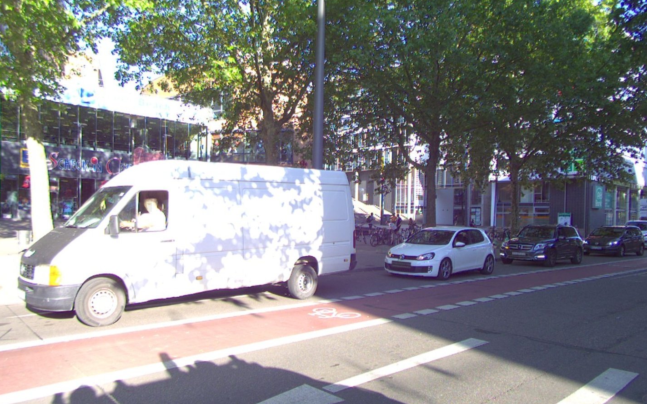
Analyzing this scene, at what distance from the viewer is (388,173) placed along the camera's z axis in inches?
1306

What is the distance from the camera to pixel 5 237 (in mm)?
20219

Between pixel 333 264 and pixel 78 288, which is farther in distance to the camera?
pixel 333 264

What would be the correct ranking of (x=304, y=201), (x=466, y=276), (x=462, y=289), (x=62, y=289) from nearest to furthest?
(x=62, y=289) → (x=304, y=201) → (x=462, y=289) → (x=466, y=276)

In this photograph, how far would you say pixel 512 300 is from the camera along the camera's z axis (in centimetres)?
932

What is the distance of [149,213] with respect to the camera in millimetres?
7177

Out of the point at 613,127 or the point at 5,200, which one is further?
the point at 5,200

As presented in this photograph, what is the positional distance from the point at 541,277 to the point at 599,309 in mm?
4813

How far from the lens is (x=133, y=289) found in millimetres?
6433

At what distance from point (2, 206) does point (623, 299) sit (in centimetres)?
3890

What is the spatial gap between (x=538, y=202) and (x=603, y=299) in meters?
54.0

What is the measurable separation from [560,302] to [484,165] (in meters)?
29.9

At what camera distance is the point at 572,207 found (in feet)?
186

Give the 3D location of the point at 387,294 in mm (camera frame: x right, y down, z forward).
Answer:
(1312, 1857, 9536)

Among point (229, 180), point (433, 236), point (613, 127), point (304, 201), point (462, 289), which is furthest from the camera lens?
point (613, 127)

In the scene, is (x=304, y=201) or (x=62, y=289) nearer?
(x=62, y=289)

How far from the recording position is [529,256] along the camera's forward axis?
17.9 metres

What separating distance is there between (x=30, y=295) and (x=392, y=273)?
9721 millimetres

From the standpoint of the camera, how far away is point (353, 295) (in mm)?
9334

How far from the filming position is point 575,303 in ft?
29.6

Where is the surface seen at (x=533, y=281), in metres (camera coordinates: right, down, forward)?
(5.31, 1.97, 12.13)

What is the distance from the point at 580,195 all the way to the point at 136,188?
5908 centimetres

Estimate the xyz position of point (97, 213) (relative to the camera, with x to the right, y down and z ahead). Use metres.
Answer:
(-3.44, 0.16, 6.55)
